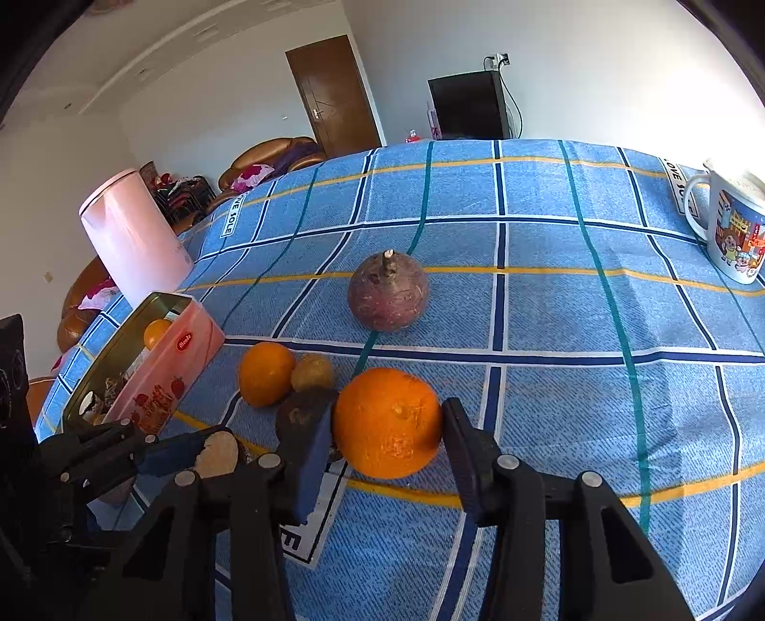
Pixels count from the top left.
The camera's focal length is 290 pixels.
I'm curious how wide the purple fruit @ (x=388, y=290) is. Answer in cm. The physical width of the purple fruit @ (x=388, y=290) comes out to 4.5 cm.
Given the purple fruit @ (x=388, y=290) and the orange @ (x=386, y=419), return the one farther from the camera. Checking the purple fruit @ (x=388, y=290) against the orange @ (x=386, y=419), the farther from the camera turns out to be the purple fruit.
